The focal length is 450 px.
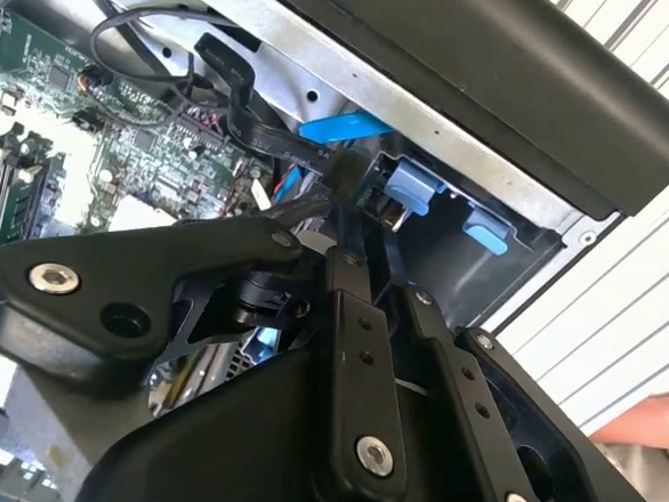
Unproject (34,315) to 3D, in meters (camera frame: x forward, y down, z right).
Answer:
(0.063, 0.009, -0.041)

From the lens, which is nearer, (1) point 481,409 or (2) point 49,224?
(1) point 481,409

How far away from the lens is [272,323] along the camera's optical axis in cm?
11.3

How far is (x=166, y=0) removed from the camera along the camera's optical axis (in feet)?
0.603

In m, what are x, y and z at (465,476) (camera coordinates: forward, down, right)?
(0.072, 0.037, 0.021)

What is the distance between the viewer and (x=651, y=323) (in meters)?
0.349

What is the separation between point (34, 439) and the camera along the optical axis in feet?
0.220

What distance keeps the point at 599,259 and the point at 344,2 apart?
294 millimetres

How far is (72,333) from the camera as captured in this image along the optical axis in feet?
0.208

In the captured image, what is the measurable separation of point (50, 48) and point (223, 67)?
0.190 metres

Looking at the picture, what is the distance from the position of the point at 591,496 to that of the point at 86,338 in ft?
0.293

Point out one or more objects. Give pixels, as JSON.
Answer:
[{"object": "thin black wire", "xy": [256, 130]}]

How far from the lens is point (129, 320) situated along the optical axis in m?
0.073

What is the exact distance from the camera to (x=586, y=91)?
124 mm

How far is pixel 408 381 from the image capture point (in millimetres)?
103

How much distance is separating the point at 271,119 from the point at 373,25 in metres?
0.087

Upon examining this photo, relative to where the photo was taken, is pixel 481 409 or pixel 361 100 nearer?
pixel 481 409
